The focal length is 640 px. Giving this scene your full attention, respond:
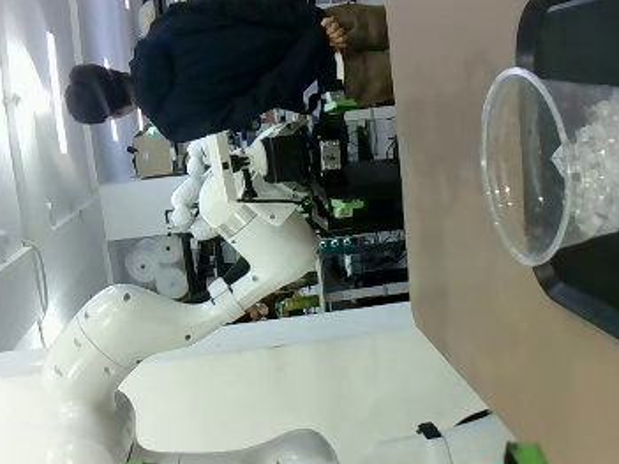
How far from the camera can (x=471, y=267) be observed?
35.01 inches

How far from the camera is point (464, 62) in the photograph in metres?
0.809

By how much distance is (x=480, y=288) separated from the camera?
0.879 m

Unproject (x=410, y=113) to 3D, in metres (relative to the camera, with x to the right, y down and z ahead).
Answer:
(0.163, -0.192, 1.021)

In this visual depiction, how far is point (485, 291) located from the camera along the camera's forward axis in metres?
0.863

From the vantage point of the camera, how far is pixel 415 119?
998 mm

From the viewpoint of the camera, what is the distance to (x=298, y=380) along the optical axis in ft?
4.313

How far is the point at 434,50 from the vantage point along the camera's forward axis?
0.892m

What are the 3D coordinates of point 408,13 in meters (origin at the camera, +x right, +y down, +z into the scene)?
(0.160, -0.351, 0.987)

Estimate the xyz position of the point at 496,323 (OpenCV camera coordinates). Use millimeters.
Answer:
(253, 121, 837)

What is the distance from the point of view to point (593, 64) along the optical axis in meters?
0.494

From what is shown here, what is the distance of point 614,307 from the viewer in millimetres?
517
